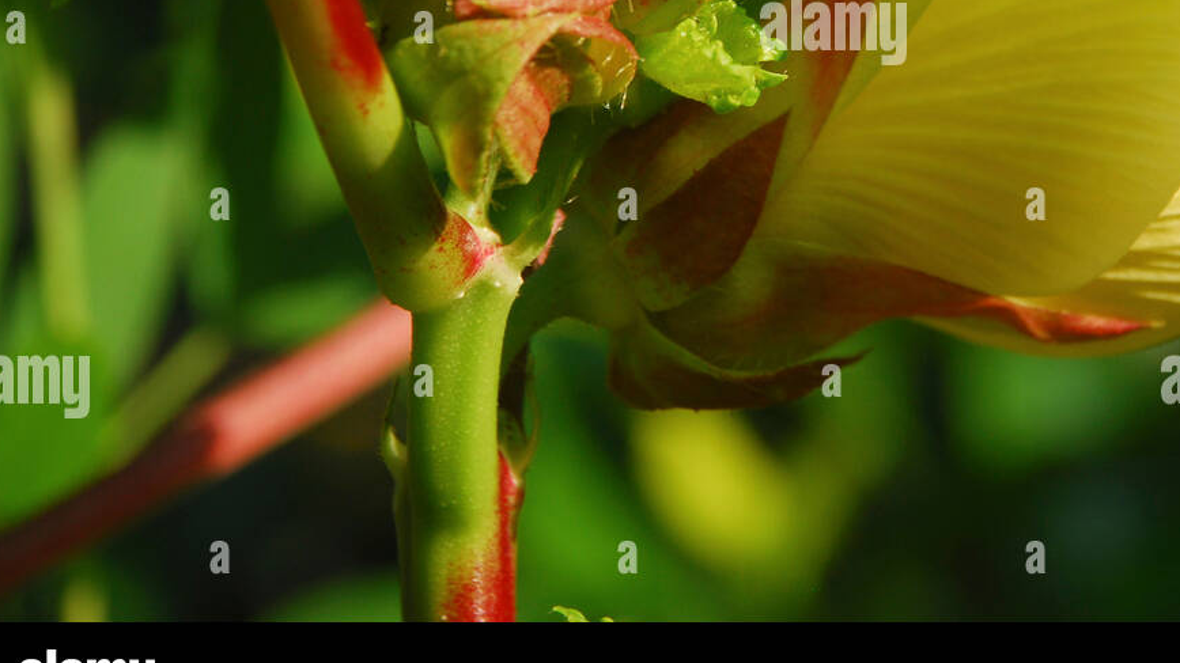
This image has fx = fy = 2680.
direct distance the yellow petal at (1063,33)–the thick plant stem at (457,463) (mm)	58
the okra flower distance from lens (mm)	214
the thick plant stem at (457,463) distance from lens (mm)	194
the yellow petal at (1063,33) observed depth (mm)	212
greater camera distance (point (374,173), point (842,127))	point (842,127)
